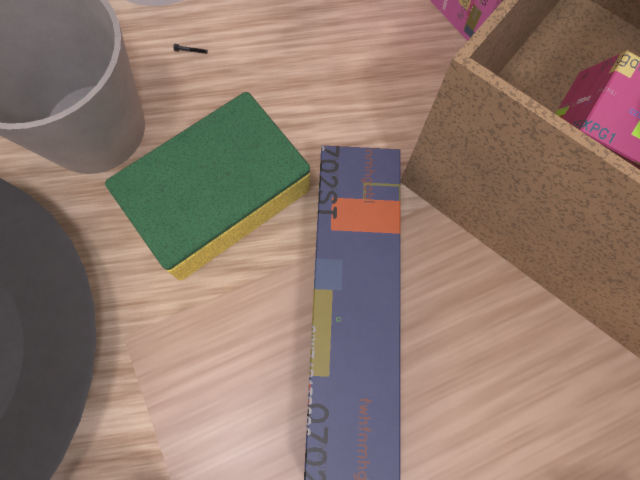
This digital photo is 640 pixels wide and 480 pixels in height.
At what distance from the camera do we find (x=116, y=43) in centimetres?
24.1

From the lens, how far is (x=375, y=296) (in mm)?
248

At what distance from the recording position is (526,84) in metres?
0.33

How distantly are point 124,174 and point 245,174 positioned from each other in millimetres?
66

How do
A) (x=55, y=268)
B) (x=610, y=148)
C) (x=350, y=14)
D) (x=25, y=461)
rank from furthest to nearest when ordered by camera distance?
(x=350, y=14) > (x=55, y=268) > (x=25, y=461) > (x=610, y=148)

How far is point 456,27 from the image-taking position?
34.0cm

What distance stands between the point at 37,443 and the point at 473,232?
25.9 centimetres

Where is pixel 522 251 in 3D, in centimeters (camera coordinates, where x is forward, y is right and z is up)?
(27.3, 11.2, -0.6)

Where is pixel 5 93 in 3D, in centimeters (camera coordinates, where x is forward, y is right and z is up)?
(27.9, -17.7, 8.3)

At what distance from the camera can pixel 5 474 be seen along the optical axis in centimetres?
24.4

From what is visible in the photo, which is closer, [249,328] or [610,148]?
[610,148]

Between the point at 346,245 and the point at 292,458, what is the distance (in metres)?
0.12

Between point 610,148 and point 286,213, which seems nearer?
point 610,148

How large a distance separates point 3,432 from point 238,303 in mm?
136

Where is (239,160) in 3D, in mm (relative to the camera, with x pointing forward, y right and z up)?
(274, -45, 44)

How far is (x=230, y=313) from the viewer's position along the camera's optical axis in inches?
11.11

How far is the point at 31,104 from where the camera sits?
29.8cm

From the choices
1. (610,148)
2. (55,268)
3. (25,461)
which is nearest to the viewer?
(610,148)

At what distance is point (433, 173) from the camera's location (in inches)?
10.69

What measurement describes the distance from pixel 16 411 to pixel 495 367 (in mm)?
258

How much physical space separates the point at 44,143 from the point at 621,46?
1.192ft

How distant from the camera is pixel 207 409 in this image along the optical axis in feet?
0.88
